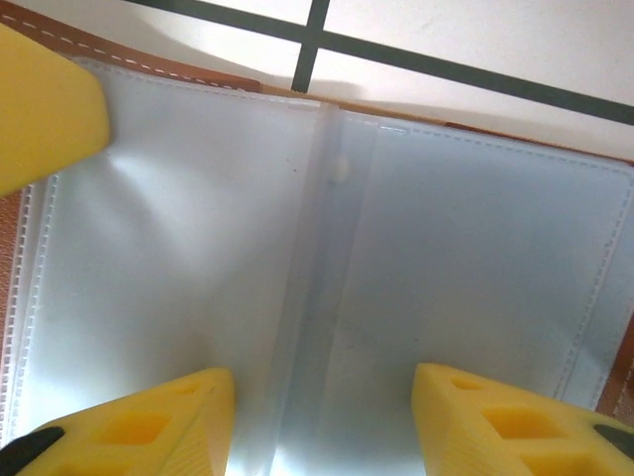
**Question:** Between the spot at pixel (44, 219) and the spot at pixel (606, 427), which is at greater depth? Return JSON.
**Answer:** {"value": "spot at pixel (44, 219)"}

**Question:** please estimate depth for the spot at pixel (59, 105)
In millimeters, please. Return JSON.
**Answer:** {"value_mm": 71}

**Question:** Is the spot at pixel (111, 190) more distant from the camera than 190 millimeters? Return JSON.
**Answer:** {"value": false}

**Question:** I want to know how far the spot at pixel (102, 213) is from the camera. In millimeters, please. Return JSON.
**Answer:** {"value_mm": 89}

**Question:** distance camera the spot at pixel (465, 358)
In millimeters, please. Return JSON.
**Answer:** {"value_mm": 89}

